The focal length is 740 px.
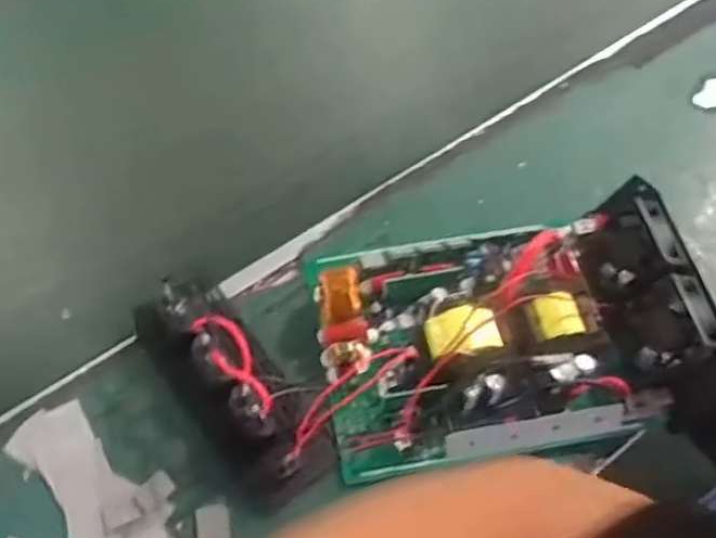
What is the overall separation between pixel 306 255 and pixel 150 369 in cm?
16.0

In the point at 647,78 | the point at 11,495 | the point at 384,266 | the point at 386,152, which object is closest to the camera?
the point at 11,495

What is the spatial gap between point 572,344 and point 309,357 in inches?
7.58

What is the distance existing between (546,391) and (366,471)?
143 millimetres

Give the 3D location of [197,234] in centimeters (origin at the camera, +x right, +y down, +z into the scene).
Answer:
(-26.6, -5.7, 122.0)

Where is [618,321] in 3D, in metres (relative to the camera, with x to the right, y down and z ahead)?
(0.197, 0.040, 0.562)

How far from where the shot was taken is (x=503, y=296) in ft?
1.806

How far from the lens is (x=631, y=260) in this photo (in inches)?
21.87

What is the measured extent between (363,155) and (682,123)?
536 mm

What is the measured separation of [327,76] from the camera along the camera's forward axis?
45.43 inches

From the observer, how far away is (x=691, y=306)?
1.678 ft

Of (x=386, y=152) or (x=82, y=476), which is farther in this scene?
(x=386, y=152)

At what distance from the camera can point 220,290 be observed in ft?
1.934

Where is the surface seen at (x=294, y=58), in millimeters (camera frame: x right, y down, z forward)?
(-101, -335, 1174)

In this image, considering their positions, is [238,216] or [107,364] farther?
[238,216]

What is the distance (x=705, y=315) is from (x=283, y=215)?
2.647 feet

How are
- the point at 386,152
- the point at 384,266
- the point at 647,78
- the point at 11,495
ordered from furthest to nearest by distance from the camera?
the point at 386,152 > the point at 647,78 > the point at 384,266 > the point at 11,495

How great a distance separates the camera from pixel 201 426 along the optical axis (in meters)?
0.524

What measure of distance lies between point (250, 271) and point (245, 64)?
2.214 feet

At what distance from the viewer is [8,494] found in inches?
19.61

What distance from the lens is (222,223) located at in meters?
1.234

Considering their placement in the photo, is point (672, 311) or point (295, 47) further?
point (295, 47)

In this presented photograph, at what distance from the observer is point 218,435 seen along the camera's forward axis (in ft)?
1.705
